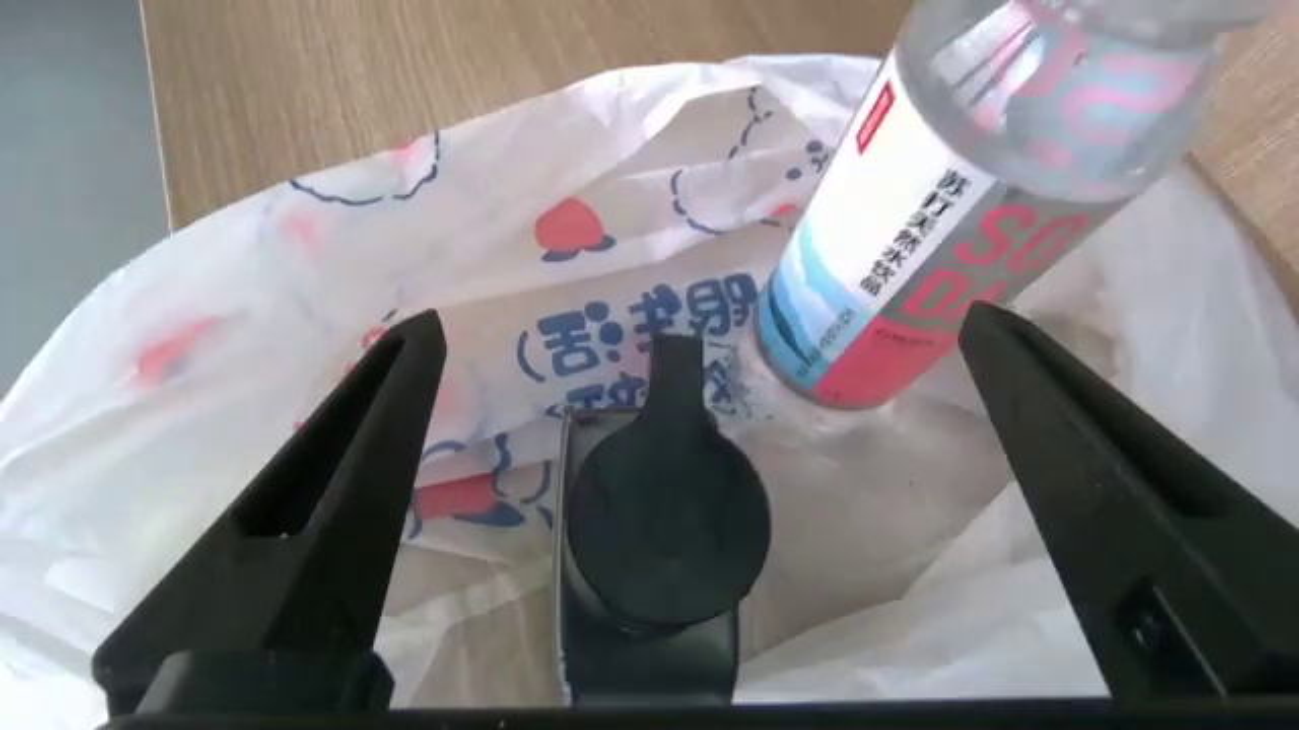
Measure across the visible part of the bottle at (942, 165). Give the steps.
Physical span ≈ 5.1 cm
Opposite edges: (858, 116), (1077, 244)
Span in the image = √((1077 − 858)² + (244 − 116)²) = 254 px
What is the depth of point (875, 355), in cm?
17.9
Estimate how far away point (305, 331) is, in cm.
20.1
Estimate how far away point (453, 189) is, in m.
0.225
